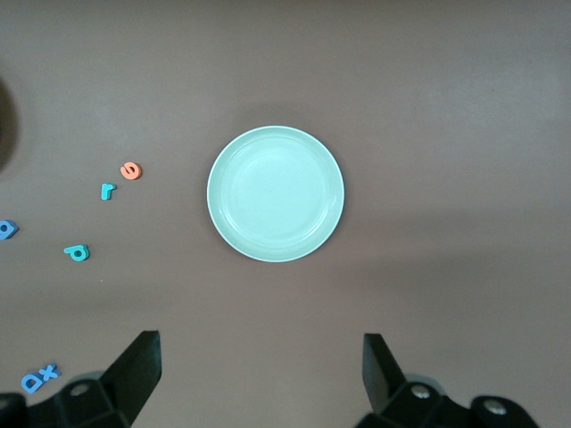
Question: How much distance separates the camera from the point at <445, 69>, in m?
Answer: 0.50 metres.

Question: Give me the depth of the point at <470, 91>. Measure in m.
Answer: 0.50 metres.

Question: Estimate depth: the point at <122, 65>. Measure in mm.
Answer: 495 millimetres.

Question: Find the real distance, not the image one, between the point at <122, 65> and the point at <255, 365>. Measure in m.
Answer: 0.51 metres.

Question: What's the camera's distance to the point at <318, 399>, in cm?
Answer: 58 centimetres.

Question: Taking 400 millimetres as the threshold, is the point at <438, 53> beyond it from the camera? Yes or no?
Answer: Yes.

